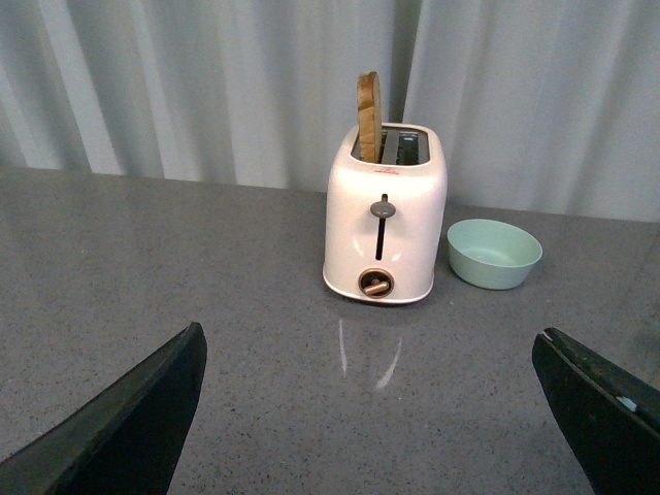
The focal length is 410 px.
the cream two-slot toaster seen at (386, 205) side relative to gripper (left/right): Right
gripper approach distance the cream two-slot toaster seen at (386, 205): 28.0 cm
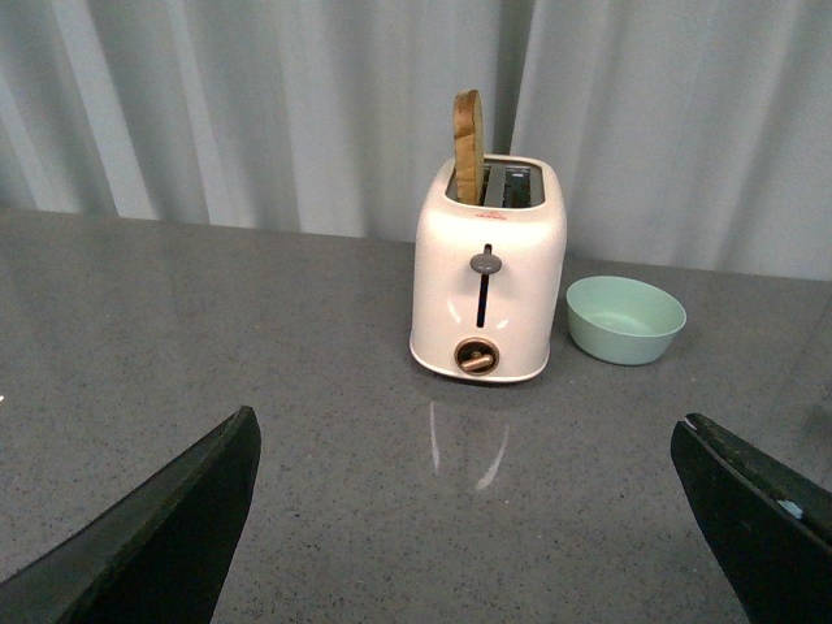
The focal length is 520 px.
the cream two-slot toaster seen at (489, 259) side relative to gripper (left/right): Right
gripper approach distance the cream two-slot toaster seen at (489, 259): 28.3 cm
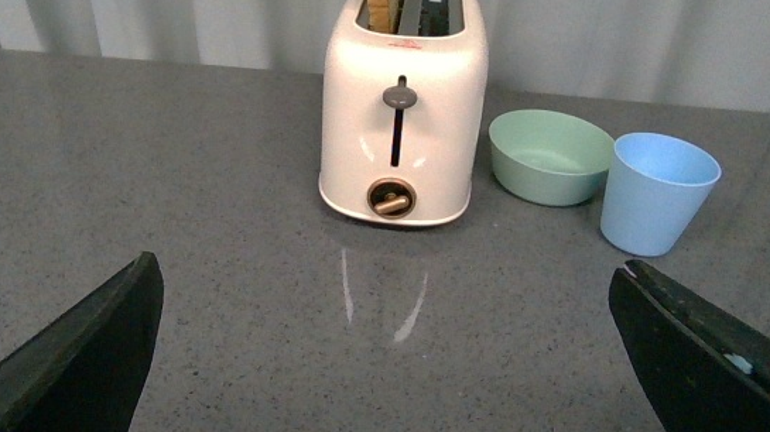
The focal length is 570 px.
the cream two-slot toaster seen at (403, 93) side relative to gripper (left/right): Right
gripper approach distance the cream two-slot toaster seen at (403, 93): 28.1 cm
